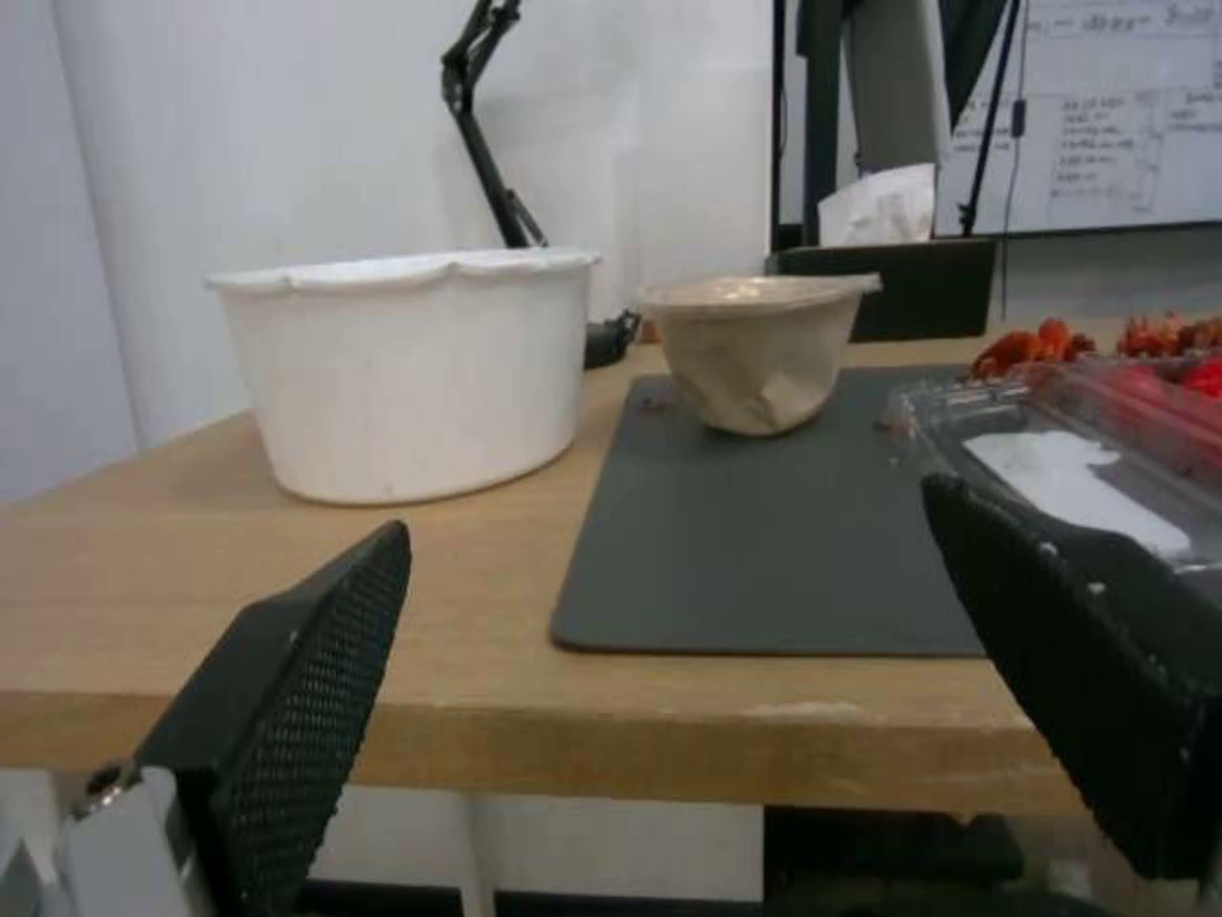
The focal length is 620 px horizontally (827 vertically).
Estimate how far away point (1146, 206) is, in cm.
228.9
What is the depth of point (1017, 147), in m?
2.232
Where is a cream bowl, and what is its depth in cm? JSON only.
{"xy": [759, 345], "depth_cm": 33.9}
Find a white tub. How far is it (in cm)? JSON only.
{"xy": [406, 369], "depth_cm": 30.1}
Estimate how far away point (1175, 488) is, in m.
0.259
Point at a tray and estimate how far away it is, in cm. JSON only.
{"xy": [1082, 447], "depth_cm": 30.6}
